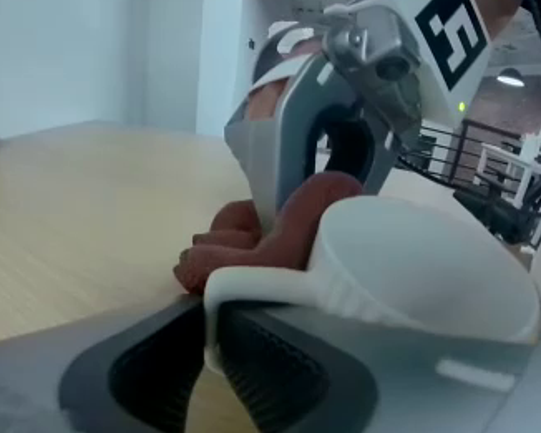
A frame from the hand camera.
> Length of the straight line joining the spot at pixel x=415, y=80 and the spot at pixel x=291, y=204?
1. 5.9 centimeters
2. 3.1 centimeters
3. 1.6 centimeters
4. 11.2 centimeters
4
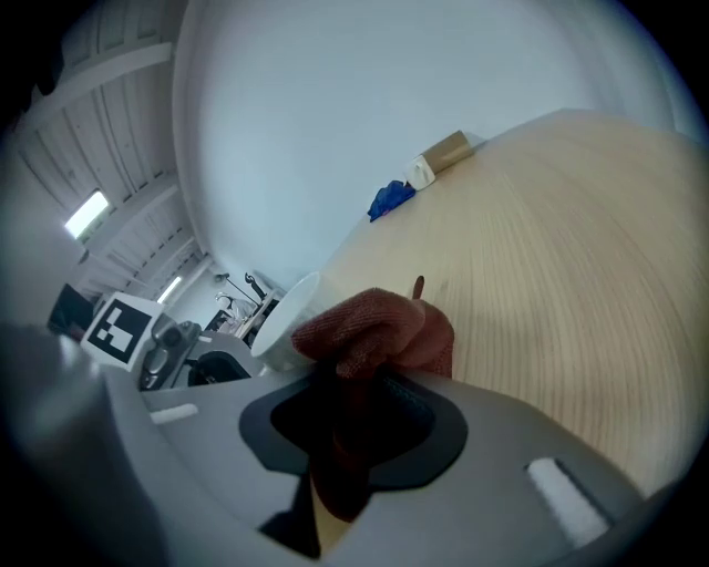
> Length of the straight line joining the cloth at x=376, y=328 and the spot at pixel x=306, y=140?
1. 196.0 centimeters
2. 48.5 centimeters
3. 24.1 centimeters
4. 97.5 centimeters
4
